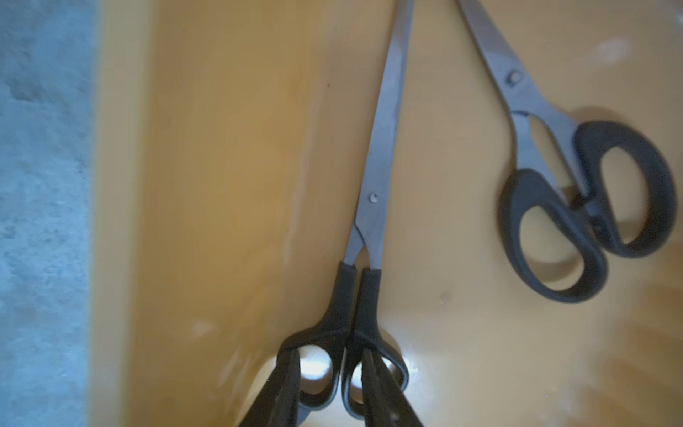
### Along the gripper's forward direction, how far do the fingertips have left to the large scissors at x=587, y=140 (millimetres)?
20 millimetres forward.

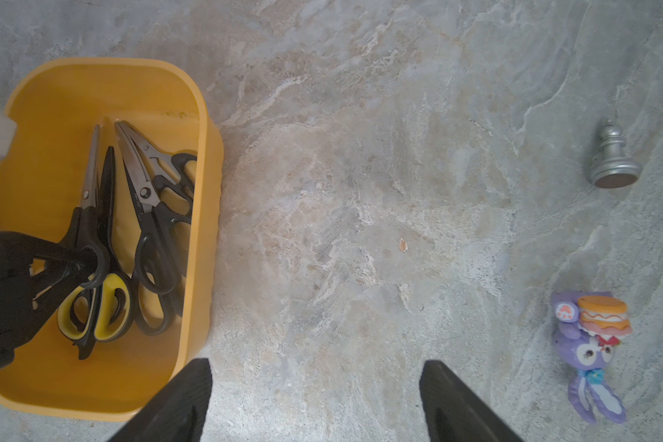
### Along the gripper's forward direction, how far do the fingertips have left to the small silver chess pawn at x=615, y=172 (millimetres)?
148 millimetres forward.

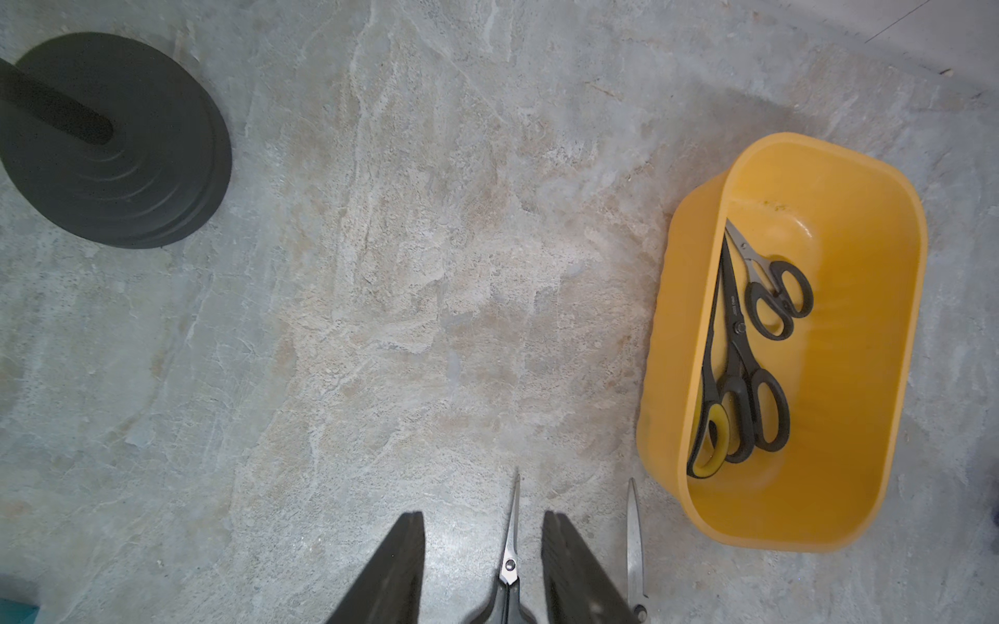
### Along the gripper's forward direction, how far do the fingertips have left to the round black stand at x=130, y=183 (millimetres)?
143 millimetres forward.

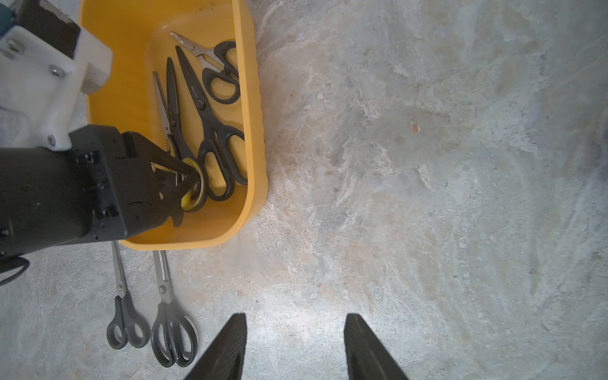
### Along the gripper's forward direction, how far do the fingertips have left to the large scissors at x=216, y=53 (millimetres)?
217 millimetres forward.

